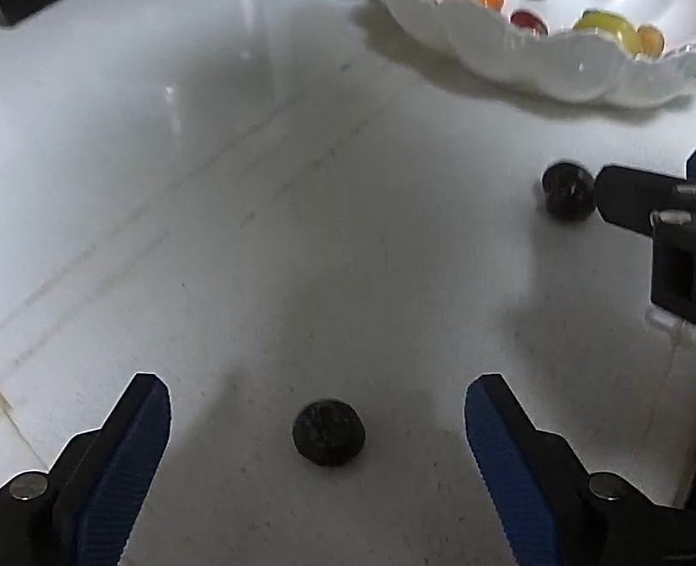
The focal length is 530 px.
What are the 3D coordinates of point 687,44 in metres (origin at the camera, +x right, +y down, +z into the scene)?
(0.262, -0.173, 0.310)

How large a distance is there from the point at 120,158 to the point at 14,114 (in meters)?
0.133

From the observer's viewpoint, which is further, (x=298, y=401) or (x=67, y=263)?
(x=67, y=263)

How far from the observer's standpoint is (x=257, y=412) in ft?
0.583

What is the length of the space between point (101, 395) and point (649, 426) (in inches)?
8.00

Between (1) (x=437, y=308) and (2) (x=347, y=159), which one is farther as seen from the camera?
(2) (x=347, y=159)

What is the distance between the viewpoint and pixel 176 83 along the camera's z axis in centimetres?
32.3

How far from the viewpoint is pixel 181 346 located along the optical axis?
19.4cm

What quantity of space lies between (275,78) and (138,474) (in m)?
0.282

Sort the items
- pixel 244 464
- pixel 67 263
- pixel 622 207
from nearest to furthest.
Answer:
1. pixel 622 207
2. pixel 244 464
3. pixel 67 263

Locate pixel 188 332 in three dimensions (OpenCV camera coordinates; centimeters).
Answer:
(-6.1, 2.0, 19.9)

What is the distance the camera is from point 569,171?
0.221 metres

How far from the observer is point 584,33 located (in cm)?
21.1

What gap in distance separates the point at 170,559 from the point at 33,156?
25.5cm

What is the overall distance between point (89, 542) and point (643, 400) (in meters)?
0.183

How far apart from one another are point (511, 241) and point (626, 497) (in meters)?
0.164

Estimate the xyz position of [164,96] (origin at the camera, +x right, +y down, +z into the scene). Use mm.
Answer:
(-118, -120, 313)

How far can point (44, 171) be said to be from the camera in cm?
26.9

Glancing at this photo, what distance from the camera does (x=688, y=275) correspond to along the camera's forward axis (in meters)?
0.087

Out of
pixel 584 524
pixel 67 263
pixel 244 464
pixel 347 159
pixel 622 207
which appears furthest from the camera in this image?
pixel 347 159

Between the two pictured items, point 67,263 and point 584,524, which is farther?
point 67,263

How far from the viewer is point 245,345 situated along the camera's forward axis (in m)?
0.195

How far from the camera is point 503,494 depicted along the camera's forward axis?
92 millimetres
